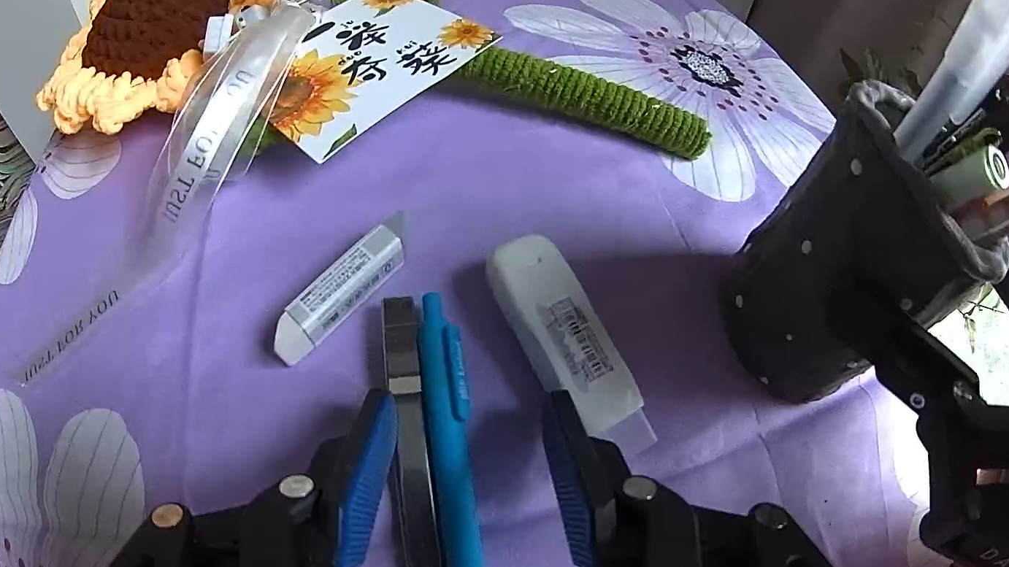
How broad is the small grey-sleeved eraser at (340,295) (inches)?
0.6 in
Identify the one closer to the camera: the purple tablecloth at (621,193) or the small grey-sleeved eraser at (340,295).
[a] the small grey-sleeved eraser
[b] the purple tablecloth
[a]
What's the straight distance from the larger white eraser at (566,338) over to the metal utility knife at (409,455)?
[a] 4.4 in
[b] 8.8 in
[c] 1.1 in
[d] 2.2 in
[d]
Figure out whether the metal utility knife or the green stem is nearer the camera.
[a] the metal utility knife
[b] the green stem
[a]
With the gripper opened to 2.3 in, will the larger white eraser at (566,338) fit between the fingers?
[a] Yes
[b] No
[a]
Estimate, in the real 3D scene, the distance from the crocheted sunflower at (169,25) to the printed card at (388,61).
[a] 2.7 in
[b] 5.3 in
[b]
